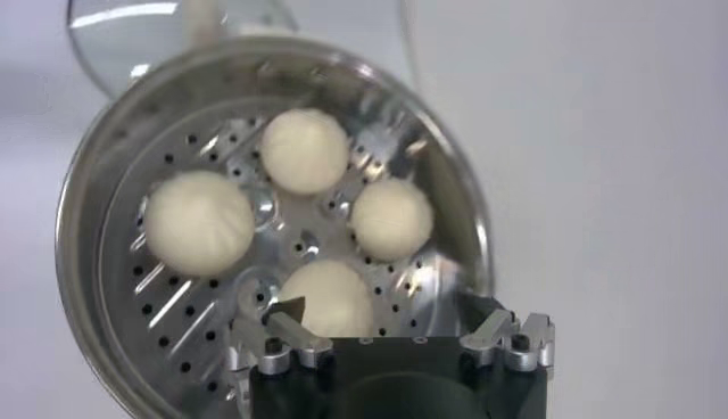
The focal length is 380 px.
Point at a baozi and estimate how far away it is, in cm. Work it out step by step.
Position in the image: (305, 150)
Opposite edges: (261, 154), (348, 149)
Span in the image = √((348 − 261)² + (154 − 149)²) = 87 px
Real span ≈ 7.5 cm
Distance = focal length × real span ÷ span in the image = 380 × 7.5 ÷ 87 = 32.8 cm
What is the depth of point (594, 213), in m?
0.438
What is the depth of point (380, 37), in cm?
64.8
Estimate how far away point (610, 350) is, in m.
0.394
